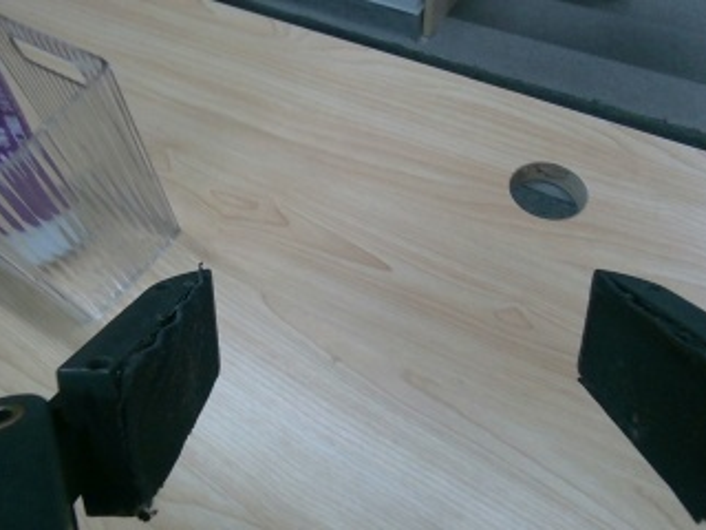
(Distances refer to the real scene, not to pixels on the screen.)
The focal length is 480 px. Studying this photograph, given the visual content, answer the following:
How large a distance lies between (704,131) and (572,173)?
1.132m

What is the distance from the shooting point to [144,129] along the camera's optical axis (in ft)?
1.177

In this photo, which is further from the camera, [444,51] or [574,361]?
[444,51]

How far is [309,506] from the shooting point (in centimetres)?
21.5

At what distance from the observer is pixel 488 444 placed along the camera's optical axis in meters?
0.226

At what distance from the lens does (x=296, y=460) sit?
0.227 metres

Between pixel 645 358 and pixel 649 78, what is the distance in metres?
1.501

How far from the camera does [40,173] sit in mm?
200

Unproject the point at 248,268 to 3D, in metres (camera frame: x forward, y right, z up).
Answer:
(0.287, -0.062, -0.002)

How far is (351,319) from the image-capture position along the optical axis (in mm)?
266

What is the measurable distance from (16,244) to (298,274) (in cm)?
13.7

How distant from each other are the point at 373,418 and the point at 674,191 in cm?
24.5

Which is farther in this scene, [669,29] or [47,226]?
[669,29]

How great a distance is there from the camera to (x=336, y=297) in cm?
27.4

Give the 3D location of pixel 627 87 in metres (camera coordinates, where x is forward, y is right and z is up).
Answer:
(1.255, 0.730, 0.472)

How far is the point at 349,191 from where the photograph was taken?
31.7 centimetres

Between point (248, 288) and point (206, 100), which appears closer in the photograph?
point (248, 288)

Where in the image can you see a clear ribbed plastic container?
(80, 221)
